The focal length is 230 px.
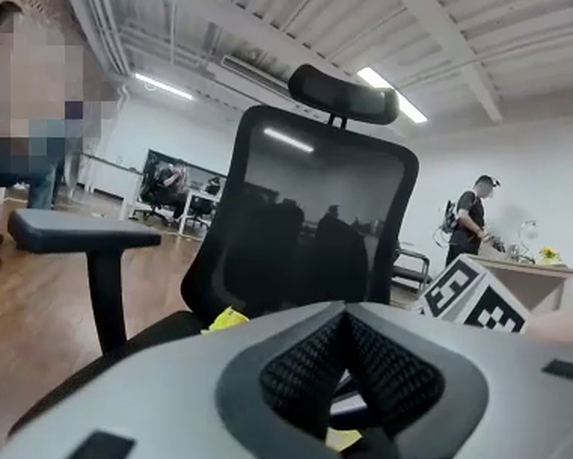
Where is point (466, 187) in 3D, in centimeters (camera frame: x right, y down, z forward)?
(243.5, -49.7, 245.6)

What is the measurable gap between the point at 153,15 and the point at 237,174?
3.95 metres

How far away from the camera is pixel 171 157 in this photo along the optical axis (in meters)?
4.17

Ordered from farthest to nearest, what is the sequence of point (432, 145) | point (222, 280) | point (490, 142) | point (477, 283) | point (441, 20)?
point (432, 145) → point (490, 142) → point (441, 20) → point (222, 280) → point (477, 283)

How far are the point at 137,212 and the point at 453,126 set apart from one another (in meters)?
5.69

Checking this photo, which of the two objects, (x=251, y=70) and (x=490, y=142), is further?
(x=251, y=70)

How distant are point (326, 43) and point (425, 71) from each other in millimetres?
1374

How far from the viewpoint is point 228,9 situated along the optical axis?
1.97 m

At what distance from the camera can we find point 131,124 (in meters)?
3.92

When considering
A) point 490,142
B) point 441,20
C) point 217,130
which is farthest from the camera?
point 217,130

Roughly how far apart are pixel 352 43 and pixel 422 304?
3082 mm

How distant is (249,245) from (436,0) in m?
2.54

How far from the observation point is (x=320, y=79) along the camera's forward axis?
24.20 inches

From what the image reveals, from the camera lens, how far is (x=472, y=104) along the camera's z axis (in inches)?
89.69

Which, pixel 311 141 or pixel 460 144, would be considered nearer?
pixel 311 141

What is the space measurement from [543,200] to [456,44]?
2042 mm

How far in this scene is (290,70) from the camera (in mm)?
3128

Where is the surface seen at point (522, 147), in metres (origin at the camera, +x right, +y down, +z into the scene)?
(2.881, -0.920, 1.745)

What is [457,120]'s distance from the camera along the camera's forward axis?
8.425ft

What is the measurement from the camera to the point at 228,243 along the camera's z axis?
522 millimetres

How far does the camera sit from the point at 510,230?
190.9cm

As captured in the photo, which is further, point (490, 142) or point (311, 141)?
point (490, 142)

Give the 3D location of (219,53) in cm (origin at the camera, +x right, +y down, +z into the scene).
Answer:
(-126.5, -282.8, 314.2)
